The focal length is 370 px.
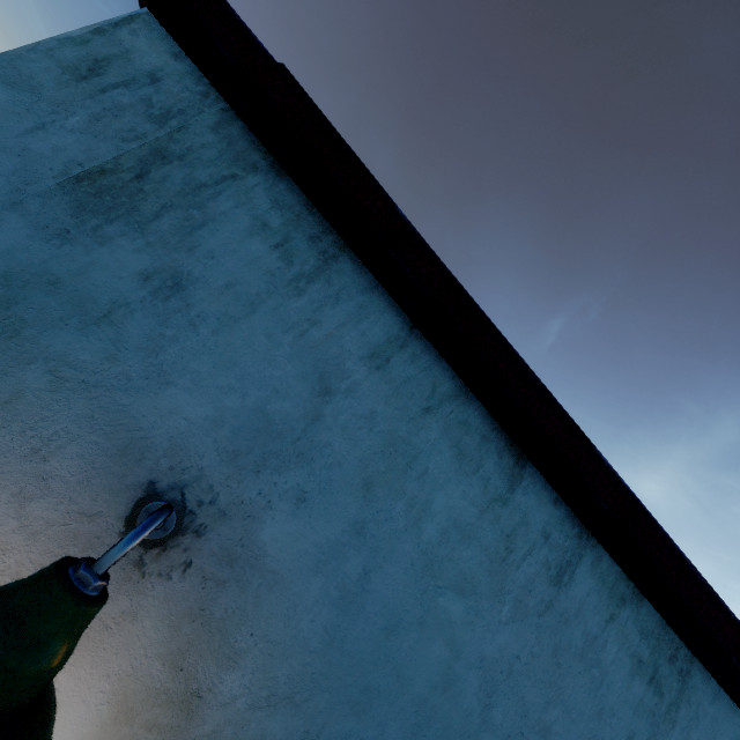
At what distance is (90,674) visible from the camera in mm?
1079

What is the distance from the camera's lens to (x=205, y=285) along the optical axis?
1.38 m

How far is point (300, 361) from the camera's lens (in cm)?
144

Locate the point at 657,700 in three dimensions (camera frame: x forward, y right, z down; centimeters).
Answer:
(165, 128, 147)

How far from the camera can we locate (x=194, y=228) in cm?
141

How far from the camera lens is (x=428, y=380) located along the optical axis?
1595 millimetres

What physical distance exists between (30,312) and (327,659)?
1523 mm

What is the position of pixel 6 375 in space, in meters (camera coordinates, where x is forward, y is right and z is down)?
(1.15, -1.13, 0.02)

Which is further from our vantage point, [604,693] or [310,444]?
[604,693]

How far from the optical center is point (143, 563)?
1.17m

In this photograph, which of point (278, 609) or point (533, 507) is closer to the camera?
point (278, 609)

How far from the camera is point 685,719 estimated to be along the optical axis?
1.67m

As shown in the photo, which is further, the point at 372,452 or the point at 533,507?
the point at 533,507

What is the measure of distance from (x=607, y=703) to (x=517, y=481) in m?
0.99

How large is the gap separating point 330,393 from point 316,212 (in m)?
0.78

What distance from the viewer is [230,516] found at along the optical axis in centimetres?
127

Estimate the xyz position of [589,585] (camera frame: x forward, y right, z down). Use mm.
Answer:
(1648, 976, 961)

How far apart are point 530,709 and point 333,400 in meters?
1.45

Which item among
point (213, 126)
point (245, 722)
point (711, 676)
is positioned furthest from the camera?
point (711, 676)

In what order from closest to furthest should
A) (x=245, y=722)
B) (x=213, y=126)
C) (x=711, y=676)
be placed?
(x=245, y=722) < (x=213, y=126) < (x=711, y=676)

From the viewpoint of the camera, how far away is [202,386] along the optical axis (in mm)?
1316

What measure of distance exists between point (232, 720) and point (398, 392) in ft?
3.97

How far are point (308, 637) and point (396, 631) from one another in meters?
0.32
